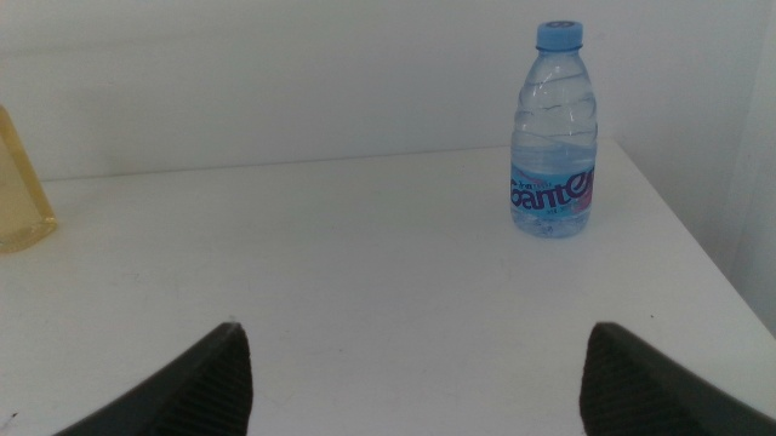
Q1. Where does the bottle at (555, 126) sit laterally compared with the fingertips? Answer in a sentence.
A1. That's 11.6 centimetres right.

Q2. Along the approach axis, how far is the bottle at (555, 126) ahead of the jaws? Answer in a sentence.
A2. That'd be 30.4 centimetres.

